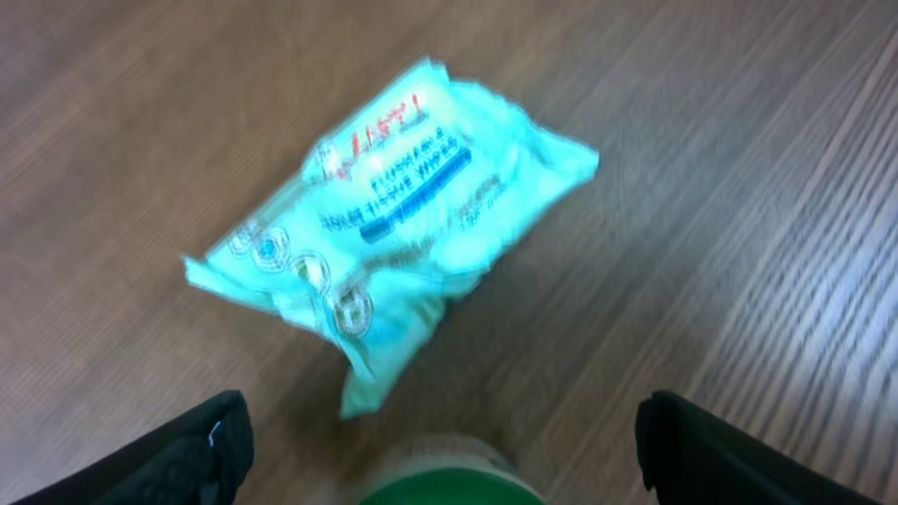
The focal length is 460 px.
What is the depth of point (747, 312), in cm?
17.6
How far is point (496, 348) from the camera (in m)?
0.17
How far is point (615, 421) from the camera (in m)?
0.16
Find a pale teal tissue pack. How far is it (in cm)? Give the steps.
Pixel: (386, 211)
Edge pixels: (289, 324), (499, 95)
Span in the image = sqrt((499 - 289)^2 + (324 - 95)^2) = 311 px
True span: about 10.6 cm
Depth = focal length * true span / span in the image = 460 * 10.6 / 311 = 15.7 cm
